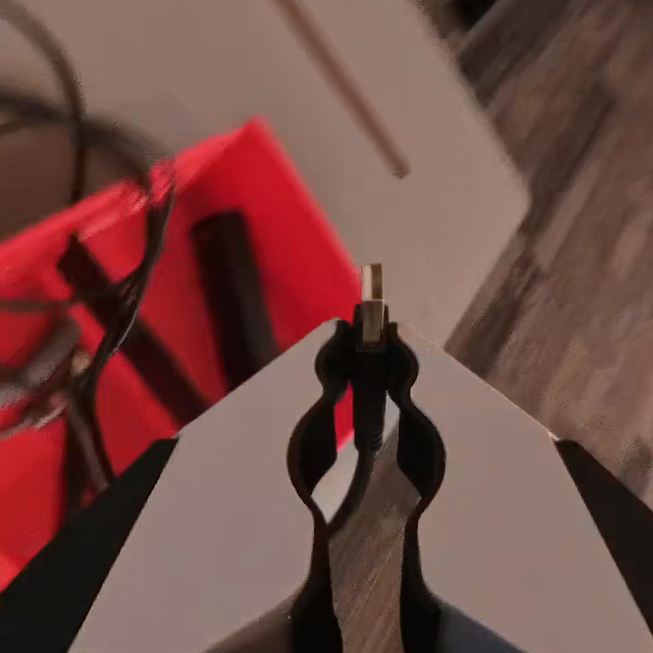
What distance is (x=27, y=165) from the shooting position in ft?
1.41

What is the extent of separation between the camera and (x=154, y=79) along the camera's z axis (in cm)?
49.3

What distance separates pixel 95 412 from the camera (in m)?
0.41

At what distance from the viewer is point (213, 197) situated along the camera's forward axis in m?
0.48

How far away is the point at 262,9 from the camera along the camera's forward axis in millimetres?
566

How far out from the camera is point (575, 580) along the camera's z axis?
0.223 ft

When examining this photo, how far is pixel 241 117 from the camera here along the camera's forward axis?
0.54 metres

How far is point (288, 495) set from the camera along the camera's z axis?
3.30 inches

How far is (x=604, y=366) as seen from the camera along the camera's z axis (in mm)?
2178
